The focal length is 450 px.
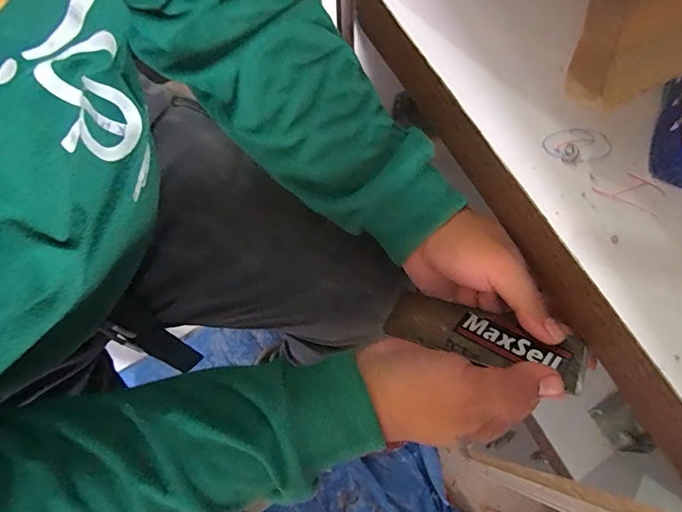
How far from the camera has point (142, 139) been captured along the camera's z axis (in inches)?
11.89

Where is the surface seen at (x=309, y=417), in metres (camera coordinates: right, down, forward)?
(-0.017, 0.090, 0.250)

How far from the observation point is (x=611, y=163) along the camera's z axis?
0.267 metres

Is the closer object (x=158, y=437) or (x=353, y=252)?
(x=158, y=437)

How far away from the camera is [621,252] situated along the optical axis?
0.248 meters

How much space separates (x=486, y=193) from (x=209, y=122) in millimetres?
273

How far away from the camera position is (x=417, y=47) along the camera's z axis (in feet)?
0.984

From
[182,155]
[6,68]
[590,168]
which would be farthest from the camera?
[182,155]

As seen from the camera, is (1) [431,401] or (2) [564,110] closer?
(1) [431,401]

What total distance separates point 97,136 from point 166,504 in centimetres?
21.6

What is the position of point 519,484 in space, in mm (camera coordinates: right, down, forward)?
(242, 309, 586)

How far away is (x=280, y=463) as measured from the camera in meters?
0.242

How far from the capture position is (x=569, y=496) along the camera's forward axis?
438 millimetres

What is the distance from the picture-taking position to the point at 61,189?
0.839 ft

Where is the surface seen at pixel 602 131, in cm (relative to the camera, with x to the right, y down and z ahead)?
(16.8, -8.0, 27.4)

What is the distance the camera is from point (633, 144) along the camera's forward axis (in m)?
0.270

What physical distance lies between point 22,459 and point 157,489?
2.63 inches

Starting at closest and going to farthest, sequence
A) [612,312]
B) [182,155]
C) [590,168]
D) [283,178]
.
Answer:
[612,312] → [590,168] → [283,178] → [182,155]

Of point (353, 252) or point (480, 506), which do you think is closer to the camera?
point (353, 252)

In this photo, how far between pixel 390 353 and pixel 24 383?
0.242 meters

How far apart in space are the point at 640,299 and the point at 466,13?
8.76 inches

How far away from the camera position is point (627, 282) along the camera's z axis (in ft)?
0.795

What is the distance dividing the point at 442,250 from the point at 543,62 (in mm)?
146
